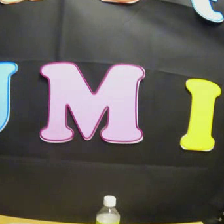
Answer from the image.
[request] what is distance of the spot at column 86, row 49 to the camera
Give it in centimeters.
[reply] 76.5cm.
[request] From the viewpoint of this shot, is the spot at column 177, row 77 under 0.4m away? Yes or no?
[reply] no
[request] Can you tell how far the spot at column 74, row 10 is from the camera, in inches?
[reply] It's 30.6in away.
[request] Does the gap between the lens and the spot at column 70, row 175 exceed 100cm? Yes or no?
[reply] no
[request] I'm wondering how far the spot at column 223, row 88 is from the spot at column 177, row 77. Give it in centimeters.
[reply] Around 23.7cm.
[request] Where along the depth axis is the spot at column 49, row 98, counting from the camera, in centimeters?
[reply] That's 72.9cm.
